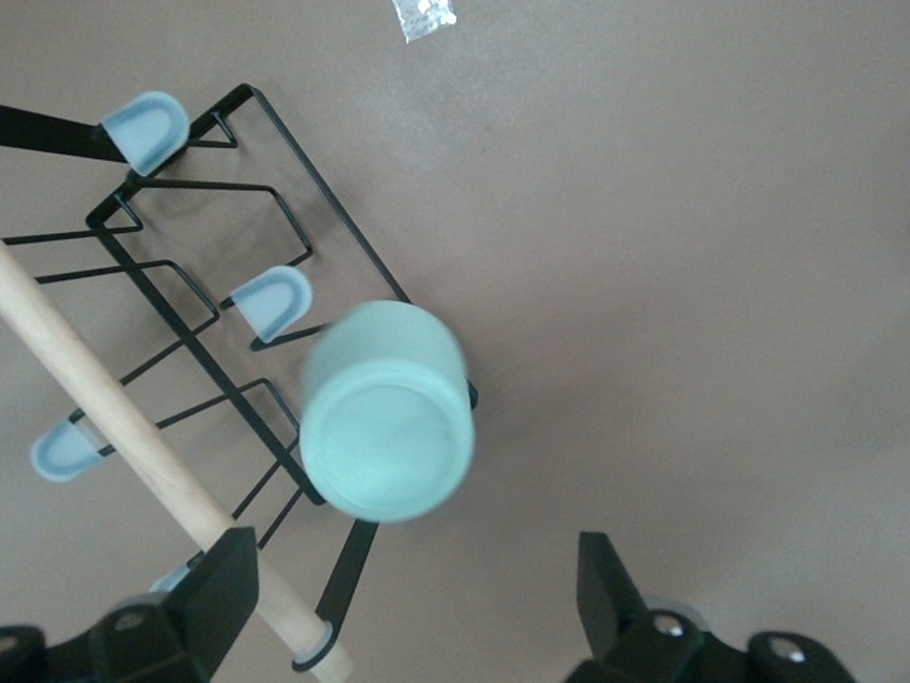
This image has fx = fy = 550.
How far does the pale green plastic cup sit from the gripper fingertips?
about 51 millimetres

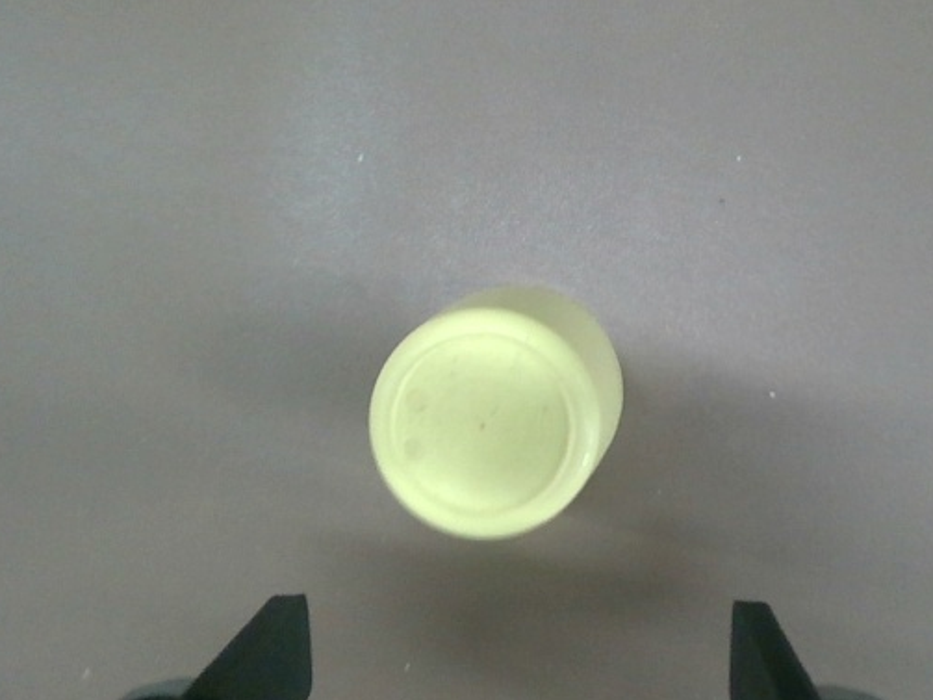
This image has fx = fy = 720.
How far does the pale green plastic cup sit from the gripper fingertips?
about 50 millimetres

